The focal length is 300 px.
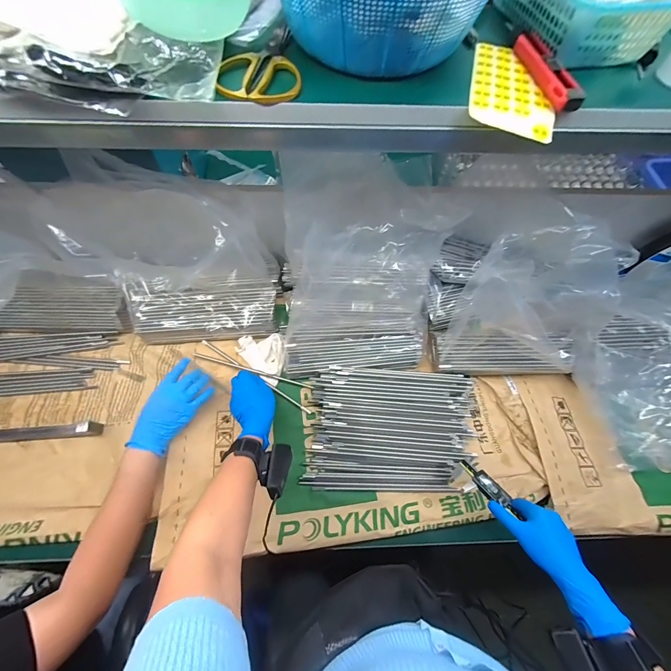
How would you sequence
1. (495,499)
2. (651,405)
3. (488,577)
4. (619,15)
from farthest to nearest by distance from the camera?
1. (488,577)
2. (651,405)
3. (495,499)
4. (619,15)

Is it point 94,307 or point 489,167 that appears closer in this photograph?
point 94,307

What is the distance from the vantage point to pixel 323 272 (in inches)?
22.63

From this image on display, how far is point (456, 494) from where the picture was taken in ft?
1.829

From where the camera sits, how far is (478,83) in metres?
0.346

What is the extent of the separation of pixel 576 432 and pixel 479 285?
38.1cm

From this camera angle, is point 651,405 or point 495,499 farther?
point 651,405

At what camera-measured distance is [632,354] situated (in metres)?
0.595

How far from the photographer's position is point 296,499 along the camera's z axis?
1.809ft

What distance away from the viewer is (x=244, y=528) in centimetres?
34.3

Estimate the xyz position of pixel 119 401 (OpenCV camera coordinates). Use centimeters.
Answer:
(-44.3, 13.6, 61.9)

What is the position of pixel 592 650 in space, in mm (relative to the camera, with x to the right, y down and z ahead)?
(294, 362, 347)

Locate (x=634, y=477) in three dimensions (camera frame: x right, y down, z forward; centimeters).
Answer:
(56.7, 27.0, 57.4)

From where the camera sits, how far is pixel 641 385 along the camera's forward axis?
1.906 feet

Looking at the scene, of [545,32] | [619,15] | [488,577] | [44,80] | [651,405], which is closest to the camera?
[44,80]

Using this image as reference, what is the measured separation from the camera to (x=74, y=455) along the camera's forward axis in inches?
22.52

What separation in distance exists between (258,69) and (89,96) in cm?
17.2

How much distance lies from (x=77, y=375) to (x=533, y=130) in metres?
0.877

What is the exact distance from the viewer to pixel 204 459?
1.828 feet

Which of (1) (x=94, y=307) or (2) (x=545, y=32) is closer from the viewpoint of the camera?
(2) (x=545, y=32)

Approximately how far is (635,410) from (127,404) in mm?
1001

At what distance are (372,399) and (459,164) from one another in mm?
665

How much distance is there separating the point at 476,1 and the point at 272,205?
0.341 m
